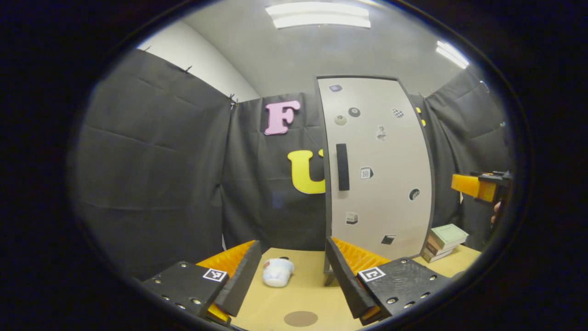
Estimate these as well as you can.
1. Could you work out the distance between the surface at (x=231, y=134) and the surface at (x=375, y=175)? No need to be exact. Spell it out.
one hundred fifteen centimetres
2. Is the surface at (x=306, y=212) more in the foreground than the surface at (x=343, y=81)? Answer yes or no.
no
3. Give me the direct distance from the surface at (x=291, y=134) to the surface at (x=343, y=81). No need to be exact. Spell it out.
sixty-five centimetres
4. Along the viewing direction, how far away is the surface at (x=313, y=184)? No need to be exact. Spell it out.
ninety-six centimetres
